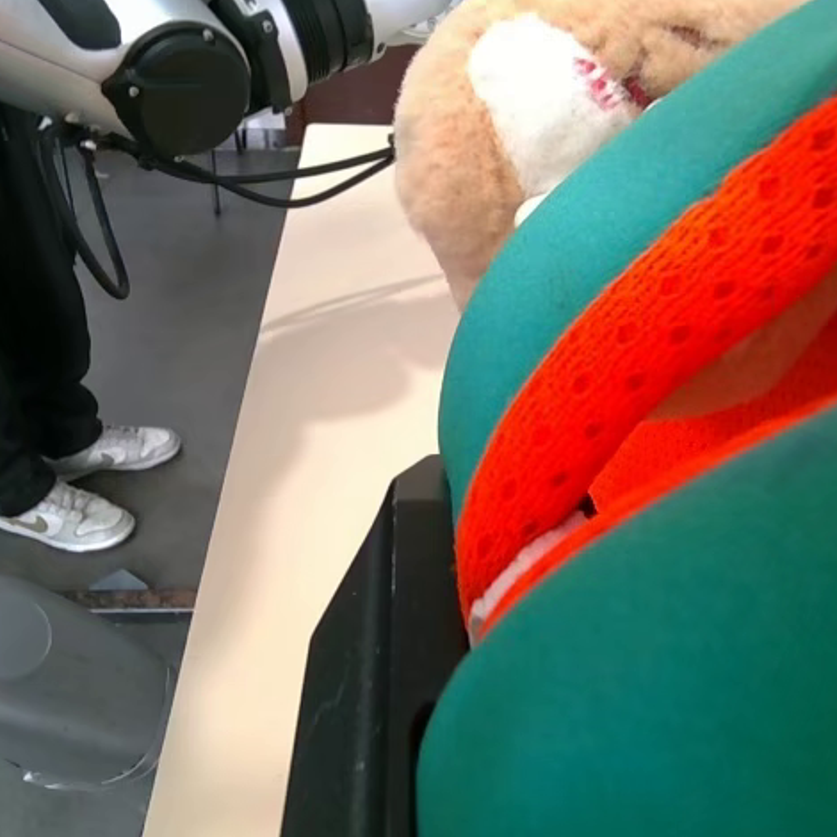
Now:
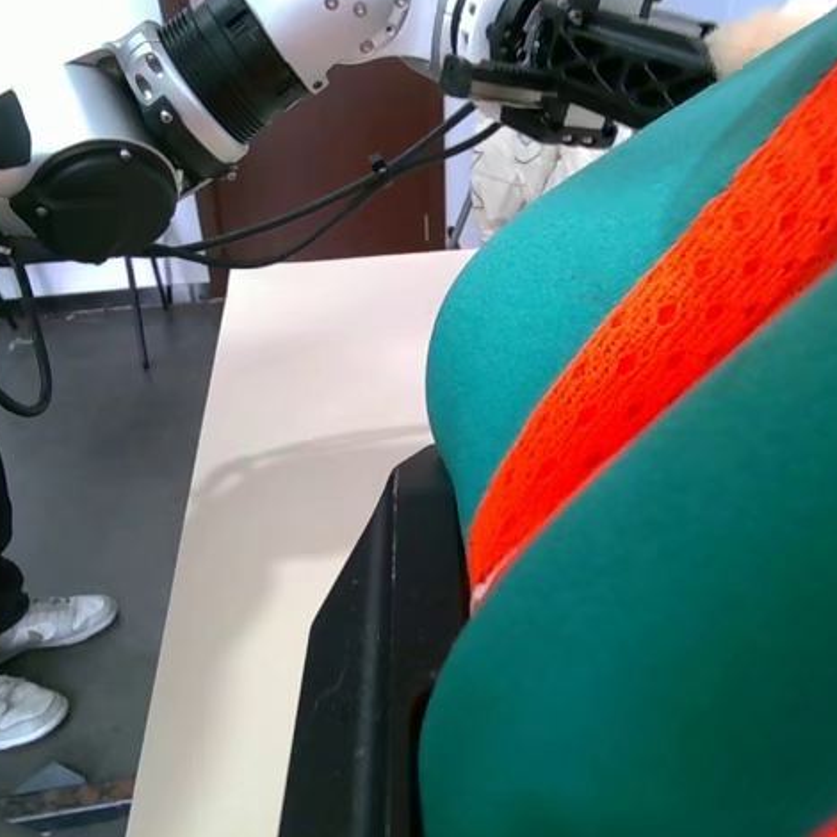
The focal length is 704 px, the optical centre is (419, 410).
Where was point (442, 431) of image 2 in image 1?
on the gripper
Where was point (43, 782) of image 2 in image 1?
[113, 583]
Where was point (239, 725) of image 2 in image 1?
[308, 564]
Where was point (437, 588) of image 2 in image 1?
on the gripper
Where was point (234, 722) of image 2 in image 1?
[303, 560]
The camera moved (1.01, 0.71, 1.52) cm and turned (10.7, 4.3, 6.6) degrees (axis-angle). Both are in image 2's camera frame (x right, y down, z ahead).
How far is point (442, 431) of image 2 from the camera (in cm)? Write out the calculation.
Same point in image 1: it moves with the camera, so can't triangulate
Depth ≈ 8.1 cm
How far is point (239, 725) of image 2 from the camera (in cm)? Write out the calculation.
Same point in image 1: (308, 564)
Lens distortion: small
Corrected for the turn = (308, 564) rotated by (-10.7, -4.3, -6.6) degrees = (272, 729)
Shift in x = 272 - 239 = 33 px
Pixels from centre = 272 - 419 = -147 px
Depth = (focal length · move right - pixels from centre · move ahead) / shift = (704 · 1.01 - (-147) · 1.52) / 33 = (711.04 - (-223.44)) / 33 = 934.48 / 33 = 28.3 cm
